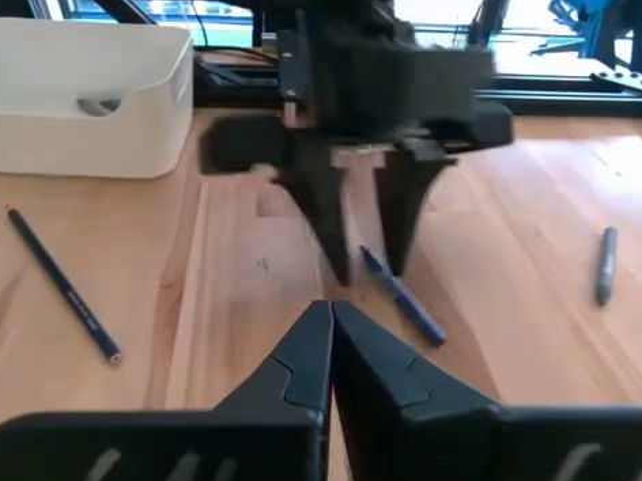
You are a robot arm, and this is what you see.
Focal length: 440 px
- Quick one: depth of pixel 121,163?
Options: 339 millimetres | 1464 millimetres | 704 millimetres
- 339 millimetres
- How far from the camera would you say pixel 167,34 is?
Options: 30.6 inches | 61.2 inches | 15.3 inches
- 15.3 inches
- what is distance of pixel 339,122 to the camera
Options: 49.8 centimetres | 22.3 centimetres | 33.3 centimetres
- 22.3 centimetres
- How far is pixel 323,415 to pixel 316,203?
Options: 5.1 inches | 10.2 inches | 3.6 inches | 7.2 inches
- 7.2 inches
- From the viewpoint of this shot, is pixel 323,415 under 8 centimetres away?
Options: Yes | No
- Yes
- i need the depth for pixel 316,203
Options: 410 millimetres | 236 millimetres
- 236 millimetres
